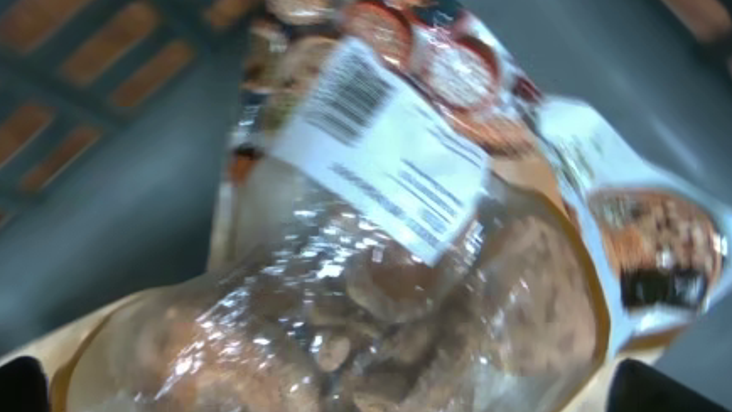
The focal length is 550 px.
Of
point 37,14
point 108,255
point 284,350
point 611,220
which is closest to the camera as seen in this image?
point 37,14

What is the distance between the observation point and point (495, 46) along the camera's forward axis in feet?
0.486

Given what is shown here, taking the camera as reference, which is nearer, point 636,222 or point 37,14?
point 37,14

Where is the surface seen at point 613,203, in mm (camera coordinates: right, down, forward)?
(69, -1, 160)

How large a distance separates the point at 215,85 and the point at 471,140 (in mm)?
85

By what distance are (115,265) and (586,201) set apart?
0.498 feet

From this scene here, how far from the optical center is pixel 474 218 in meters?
0.145

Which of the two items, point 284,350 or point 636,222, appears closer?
point 284,350

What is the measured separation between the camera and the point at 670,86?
0.178 m

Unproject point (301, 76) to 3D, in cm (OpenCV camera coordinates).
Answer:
(-1.7, -3.4, 14.2)

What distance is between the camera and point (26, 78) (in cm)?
12.0

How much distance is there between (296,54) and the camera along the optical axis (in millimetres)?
143

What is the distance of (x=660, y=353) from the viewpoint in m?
0.169

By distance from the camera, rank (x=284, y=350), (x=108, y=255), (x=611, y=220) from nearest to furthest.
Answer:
1. (x=284, y=350)
2. (x=611, y=220)
3. (x=108, y=255)

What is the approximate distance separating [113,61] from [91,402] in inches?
3.44

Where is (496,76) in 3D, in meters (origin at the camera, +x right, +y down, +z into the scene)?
(0.034, -0.034, 0.149)

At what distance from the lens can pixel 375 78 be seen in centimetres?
14.2

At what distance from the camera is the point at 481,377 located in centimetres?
14.6

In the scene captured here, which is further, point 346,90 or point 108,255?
point 108,255

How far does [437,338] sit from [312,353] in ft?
0.107

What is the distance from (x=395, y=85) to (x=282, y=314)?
66 mm

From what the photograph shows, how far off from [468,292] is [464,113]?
4.7 centimetres

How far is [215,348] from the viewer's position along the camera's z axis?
13.5 cm
